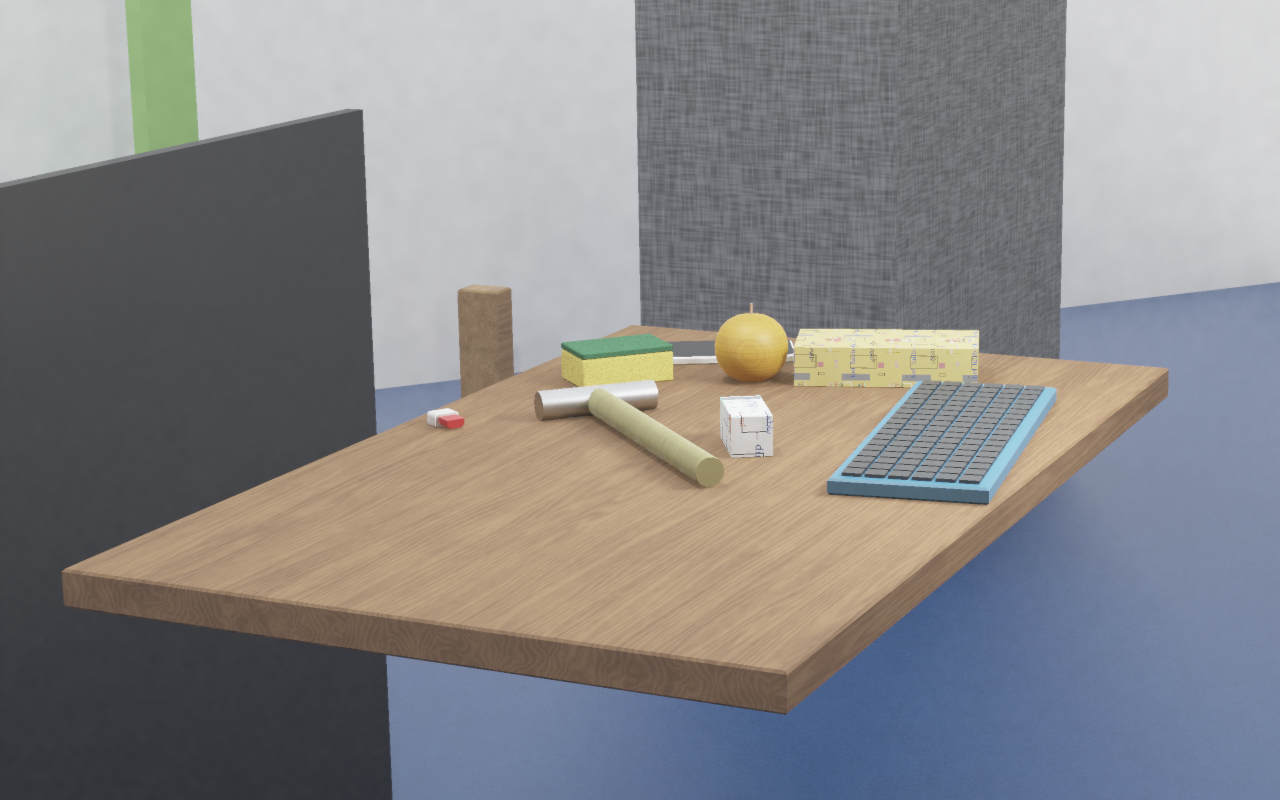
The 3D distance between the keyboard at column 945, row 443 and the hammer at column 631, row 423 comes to 0.3 m.
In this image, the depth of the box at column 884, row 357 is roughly 2.4 m.
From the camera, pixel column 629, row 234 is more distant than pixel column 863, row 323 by 1.6 m.
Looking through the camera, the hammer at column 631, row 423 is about 2.2 m away.
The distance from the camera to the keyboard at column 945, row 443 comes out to 2.1 m.
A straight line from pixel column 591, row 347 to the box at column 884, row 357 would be 0.3 m long.
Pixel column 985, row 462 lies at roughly 2.1 m from the camera.
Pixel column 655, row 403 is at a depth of 2.3 m.
